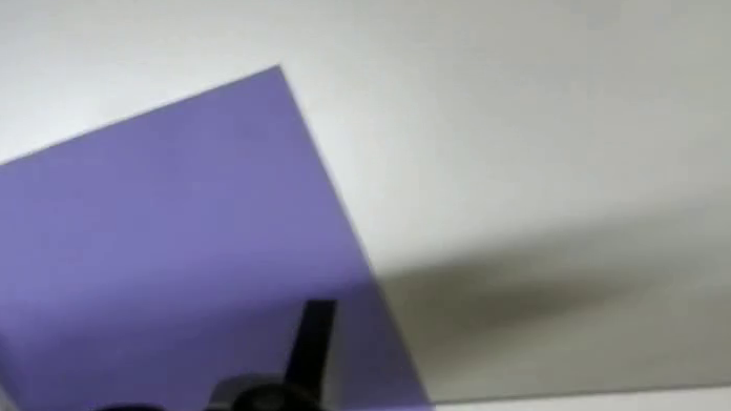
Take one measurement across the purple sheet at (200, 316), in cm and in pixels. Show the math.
Physical size ~ 25.7 cm
Edge pixels: (4, 390), (365, 255)
Size in the image = sqrt((365 - 4)**2 + (390 - 255)**2) = 385 px
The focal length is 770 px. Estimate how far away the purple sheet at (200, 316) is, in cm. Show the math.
Depth = focal length * physical size / size in the image = 770 * 25.7 / 385 = 51.4 cm
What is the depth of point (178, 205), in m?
0.471
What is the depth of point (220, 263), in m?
0.492
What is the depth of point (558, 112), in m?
0.476
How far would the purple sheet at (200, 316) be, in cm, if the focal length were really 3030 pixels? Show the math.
Depth = focal length * physical size / size in the image = 3030 * 25.7 / 385 = 202.3 cm
